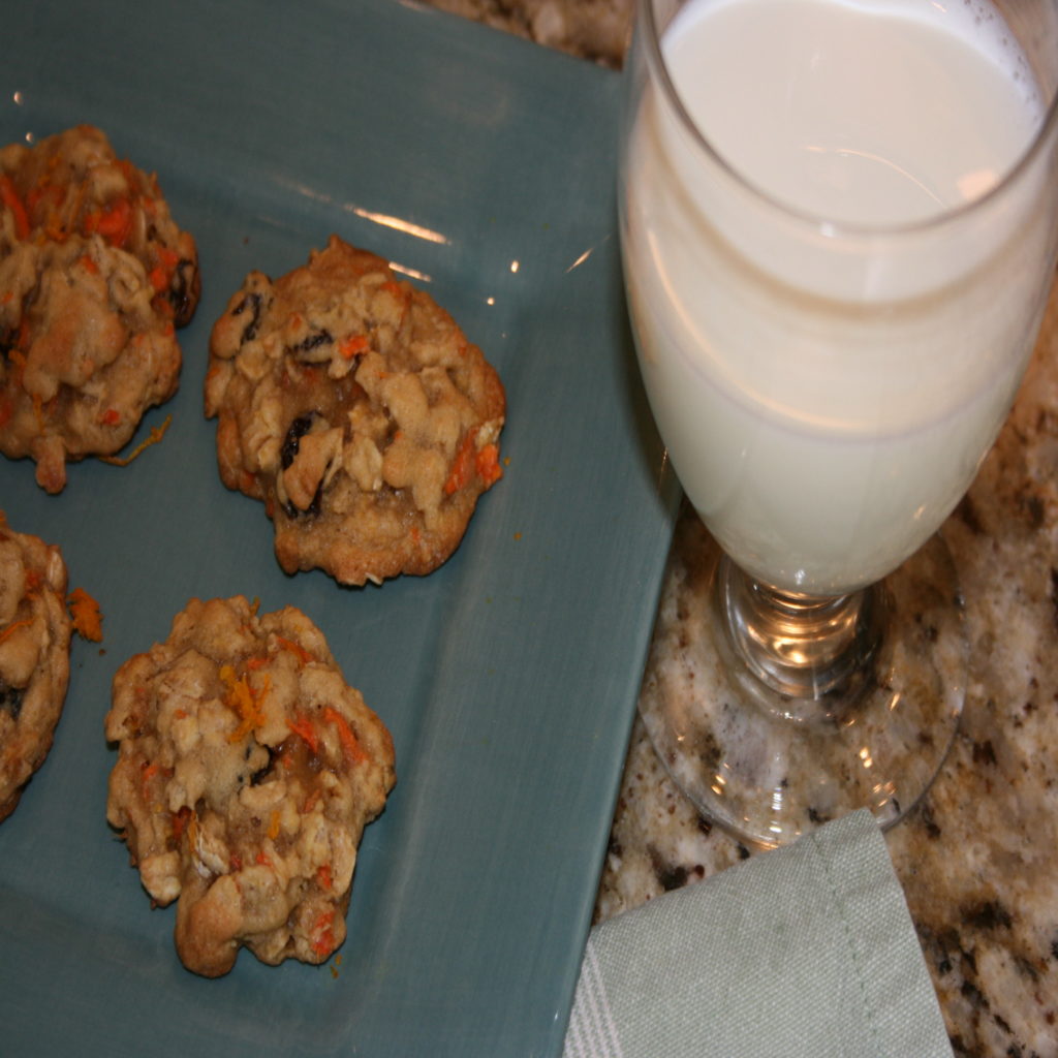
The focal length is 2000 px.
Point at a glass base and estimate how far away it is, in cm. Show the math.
Pixel: (804, 730)
Edge pixels: (643, 717), (963, 689)
Span in pixels = √((963 − 643)² + (717 − 689)²) = 321 px
Actual span ≈ 6.7 cm
Depth = focal length × actual span ÷ span in pixels = 2000 × 6.7 ÷ 321 = 41.7 cm
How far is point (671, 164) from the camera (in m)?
0.298
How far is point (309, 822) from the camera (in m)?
0.371
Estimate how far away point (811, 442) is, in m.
0.302
